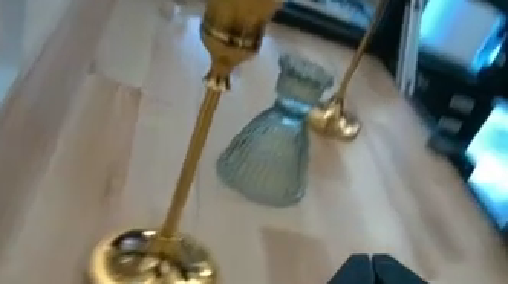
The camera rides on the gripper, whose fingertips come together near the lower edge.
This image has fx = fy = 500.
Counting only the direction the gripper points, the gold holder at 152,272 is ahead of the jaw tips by 13.0 centimetres.
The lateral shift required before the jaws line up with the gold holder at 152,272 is 10.1 centimetres to the left.
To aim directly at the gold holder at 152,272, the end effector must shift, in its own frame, down.
